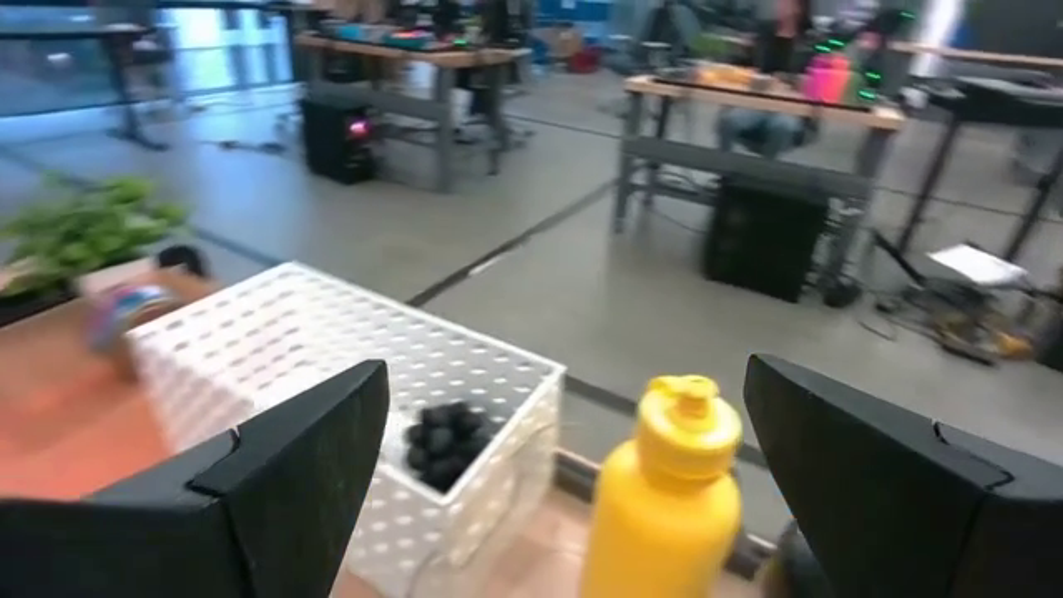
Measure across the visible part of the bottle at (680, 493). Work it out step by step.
Actual size: about 7.1 cm
Opposite edges: (598, 480), (740, 503)
Size in the image = sqrt((740 - 598)^2 + (503 - 480)^2) = 144 px
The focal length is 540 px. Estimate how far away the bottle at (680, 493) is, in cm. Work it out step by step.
Distance = focal length * actual size / size in the image = 540 * 7.1 / 144 = 26.6 cm
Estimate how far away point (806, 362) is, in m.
2.081
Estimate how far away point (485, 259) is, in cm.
266.7
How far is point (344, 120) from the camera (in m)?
3.287
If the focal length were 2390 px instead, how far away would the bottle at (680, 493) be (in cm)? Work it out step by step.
Distance = focal length * actual size / size in the image = 2390 * 7.1 / 144 = 117.8 cm
